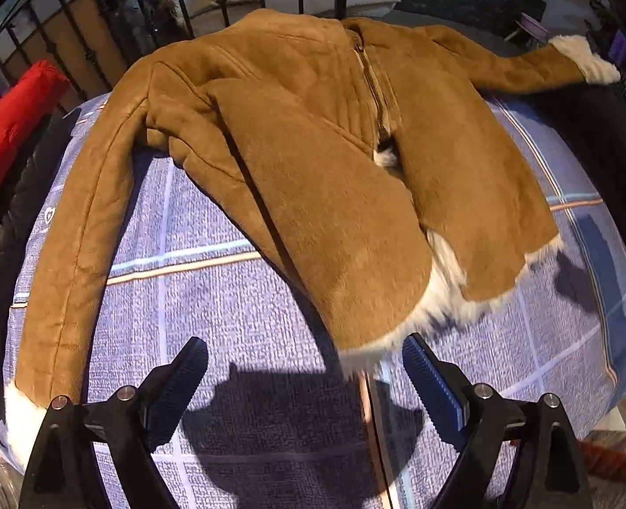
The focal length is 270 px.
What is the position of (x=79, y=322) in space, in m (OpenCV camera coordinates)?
(-0.205, 0.059, 0.164)

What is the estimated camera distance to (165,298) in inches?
7.55

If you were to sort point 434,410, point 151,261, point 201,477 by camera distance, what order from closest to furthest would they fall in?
point 434,410 < point 201,477 < point 151,261

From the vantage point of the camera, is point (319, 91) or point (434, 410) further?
point (319, 91)

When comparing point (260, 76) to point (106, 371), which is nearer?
point (106, 371)

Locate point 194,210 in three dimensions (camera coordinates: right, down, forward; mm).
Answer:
(-105, -39, 221)

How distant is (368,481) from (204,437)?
0.392 ft

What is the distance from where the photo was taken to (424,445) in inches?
5.61

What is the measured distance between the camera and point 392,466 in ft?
0.452

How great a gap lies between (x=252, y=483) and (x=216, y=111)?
0.310 meters

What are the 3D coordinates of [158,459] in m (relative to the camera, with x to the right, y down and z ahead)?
(-0.117, 0.157, 0.134)

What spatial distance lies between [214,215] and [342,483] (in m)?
0.234

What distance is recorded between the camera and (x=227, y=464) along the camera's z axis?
13.9cm

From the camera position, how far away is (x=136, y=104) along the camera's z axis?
20.9 cm

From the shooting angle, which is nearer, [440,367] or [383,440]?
[440,367]

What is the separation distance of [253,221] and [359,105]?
12.9 centimetres

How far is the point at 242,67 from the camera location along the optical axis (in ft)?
0.724

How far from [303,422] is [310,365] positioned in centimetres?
4.1

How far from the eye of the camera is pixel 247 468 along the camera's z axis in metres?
0.139

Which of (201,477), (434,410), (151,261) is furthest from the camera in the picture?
(151,261)

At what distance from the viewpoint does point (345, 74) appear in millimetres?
202

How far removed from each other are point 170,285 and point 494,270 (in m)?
0.241

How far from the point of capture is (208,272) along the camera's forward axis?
7.88 inches
